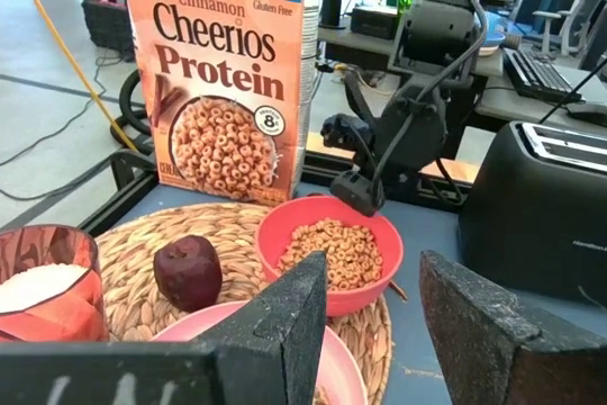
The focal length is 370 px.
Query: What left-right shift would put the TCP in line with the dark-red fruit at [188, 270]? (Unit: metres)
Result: Left 0.152 metres
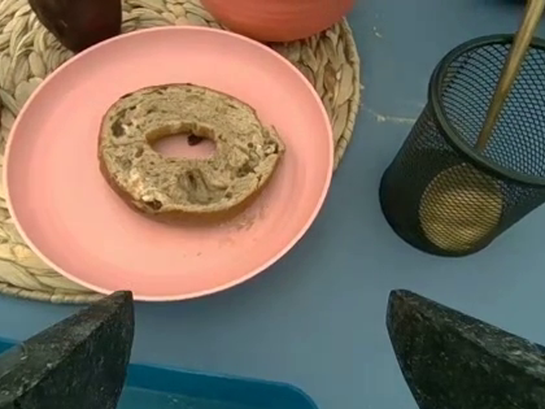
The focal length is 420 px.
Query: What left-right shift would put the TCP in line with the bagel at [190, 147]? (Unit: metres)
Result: Left 0.039 metres
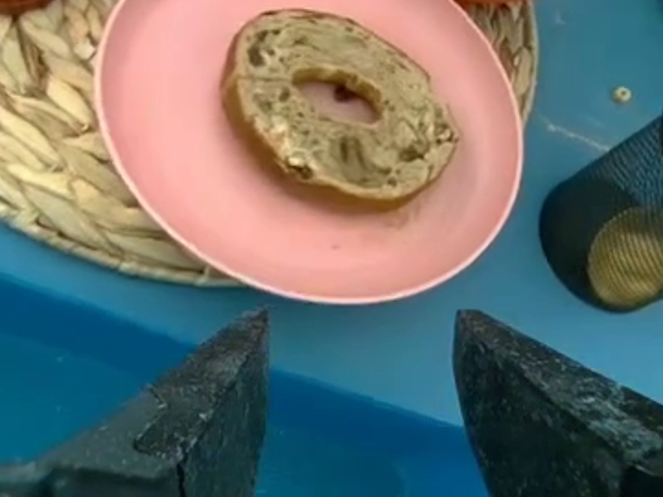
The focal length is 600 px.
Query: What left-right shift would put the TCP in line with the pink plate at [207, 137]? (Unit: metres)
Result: Left 0.062 metres
